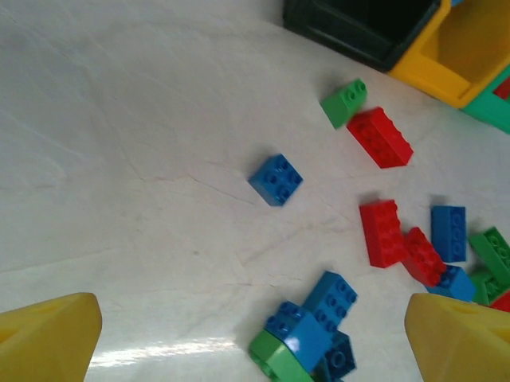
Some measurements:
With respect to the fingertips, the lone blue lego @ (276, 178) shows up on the right side of the frame.
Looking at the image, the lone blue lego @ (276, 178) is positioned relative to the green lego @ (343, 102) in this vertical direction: down.
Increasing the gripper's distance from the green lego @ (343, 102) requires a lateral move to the left.
